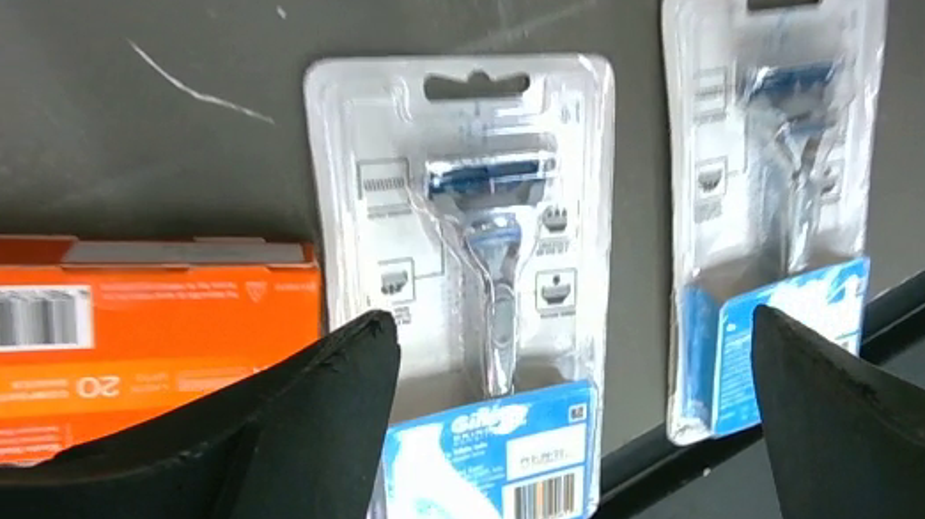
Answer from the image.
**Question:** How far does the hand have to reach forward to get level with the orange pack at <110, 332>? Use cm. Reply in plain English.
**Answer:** About 1.8 cm along the axis.

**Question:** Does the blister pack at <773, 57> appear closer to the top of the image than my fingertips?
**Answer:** Yes.

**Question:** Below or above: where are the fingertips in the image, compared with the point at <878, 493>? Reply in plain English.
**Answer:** The fingertips appear above the point at <878, 493> in the image.

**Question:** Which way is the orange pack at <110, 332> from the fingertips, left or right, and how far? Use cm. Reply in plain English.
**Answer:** 12.5 cm left.

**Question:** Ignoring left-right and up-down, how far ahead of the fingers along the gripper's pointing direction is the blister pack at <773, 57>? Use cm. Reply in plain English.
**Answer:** Close to 14.6 cm.

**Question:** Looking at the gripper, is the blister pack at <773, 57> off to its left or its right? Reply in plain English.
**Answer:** That's right.

